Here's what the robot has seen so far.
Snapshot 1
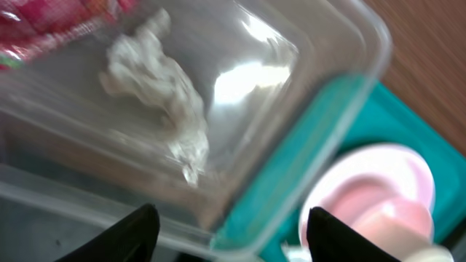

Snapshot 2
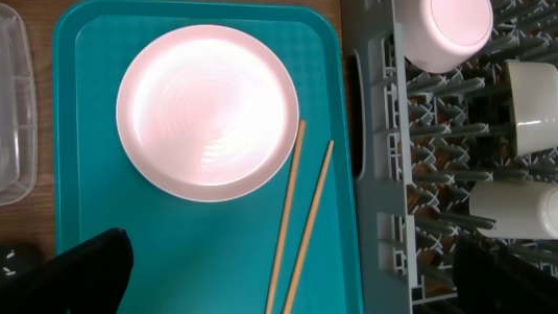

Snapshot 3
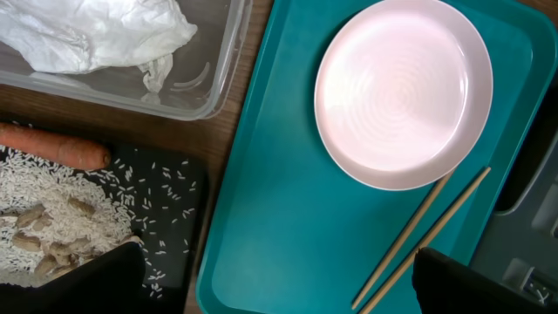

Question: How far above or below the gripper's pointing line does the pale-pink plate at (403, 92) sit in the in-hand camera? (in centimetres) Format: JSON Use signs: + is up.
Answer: {"up_cm": 0.5}

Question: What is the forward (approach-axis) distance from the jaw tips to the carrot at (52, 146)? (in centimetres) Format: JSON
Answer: {"estimate_cm": 15.1}

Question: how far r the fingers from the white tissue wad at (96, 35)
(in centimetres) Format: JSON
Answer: {"estimate_cm": 22.8}

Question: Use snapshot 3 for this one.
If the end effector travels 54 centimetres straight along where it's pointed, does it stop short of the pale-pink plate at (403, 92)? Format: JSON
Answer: {"estimate": false}

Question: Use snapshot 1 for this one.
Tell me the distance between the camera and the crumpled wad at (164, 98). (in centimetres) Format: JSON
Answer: {"estimate_cm": 20.6}

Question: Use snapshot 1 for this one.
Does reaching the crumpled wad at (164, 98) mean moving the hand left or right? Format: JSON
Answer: {"estimate": "left"}

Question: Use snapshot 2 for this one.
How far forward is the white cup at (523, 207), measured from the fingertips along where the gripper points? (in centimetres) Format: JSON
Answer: {"estimate_cm": 21.7}

